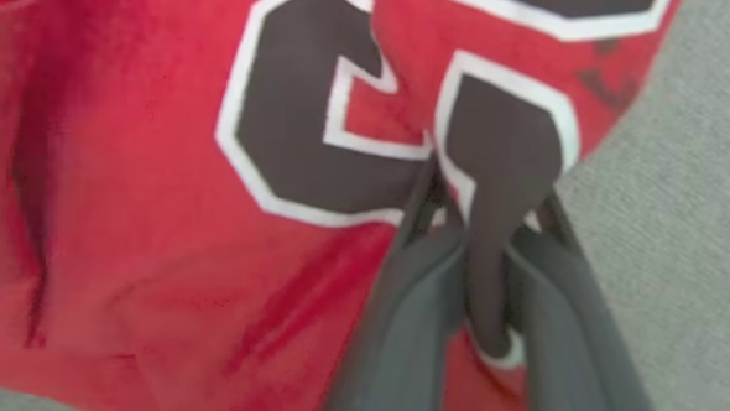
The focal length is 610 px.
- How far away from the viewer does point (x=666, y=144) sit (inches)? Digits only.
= 8.3
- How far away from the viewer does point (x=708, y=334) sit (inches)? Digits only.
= 8.7
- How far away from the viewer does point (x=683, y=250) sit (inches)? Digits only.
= 8.5
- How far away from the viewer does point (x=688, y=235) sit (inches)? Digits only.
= 8.5
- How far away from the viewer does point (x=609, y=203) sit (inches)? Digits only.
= 8.1
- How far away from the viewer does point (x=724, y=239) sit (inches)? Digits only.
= 8.7
